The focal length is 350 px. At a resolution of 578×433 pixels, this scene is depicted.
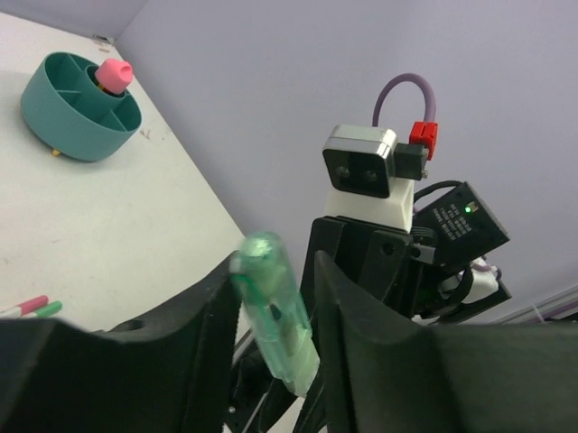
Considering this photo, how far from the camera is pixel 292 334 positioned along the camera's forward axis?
5.67 inches

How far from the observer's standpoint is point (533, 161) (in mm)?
636

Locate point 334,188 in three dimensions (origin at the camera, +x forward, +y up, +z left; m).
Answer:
(0.241, 0.021, -0.027)

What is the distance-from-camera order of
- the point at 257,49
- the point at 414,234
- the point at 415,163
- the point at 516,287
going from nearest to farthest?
the point at 415,163 → the point at 414,234 → the point at 516,287 → the point at 257,49

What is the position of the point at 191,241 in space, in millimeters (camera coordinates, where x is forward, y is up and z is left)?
(662, -42, 193)

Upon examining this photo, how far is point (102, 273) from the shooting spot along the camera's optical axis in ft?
1.570

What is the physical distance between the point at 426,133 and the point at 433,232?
89 mm

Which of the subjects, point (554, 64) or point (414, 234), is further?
point (554, 64)

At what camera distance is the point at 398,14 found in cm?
65.9

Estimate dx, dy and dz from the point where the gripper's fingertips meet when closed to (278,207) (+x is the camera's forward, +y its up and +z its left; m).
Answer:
(0.673, 0.053, 0.029)

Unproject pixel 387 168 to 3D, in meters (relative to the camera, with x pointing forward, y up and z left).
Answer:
(0.206, 0.030, -0.055)

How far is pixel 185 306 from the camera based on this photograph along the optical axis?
90mm

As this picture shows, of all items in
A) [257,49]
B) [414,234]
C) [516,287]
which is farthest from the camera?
[257,49]

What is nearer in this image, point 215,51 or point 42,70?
point 42,70

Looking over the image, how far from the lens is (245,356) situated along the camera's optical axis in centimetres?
58.5

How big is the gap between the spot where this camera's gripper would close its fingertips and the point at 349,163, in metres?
0.098

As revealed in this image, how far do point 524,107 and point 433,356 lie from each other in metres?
0.740

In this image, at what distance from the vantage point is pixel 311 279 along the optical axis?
0.214 meters

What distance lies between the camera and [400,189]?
22.2 cm

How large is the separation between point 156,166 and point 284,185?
276mm

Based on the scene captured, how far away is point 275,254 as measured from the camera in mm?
125

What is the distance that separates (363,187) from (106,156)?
499mm

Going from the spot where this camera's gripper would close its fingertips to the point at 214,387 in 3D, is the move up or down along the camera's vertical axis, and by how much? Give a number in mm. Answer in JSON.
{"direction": "down", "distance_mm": 22}

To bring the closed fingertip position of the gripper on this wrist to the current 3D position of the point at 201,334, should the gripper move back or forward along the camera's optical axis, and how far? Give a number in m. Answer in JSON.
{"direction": "back", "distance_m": 0.066}

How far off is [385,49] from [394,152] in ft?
1.864

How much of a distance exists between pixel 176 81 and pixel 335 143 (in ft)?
2.462

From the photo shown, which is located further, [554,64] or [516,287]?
[516,287]
